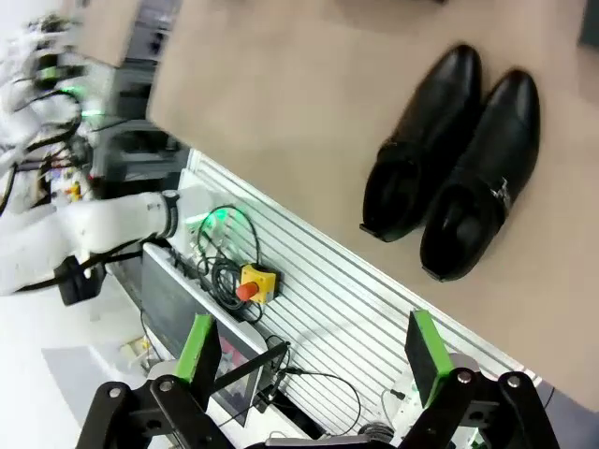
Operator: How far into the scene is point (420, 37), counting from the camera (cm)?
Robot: 39.9 centimetres.
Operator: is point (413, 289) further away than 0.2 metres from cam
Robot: Yes.
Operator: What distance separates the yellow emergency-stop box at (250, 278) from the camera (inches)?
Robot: 30.6 inches.
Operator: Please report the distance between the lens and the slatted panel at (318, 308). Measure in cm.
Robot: 74.7 centimetres.
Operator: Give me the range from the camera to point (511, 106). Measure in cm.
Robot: 30.7 centimetres.
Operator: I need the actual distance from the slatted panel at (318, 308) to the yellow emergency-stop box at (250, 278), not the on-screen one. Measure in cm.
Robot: 17.2 centimetres.
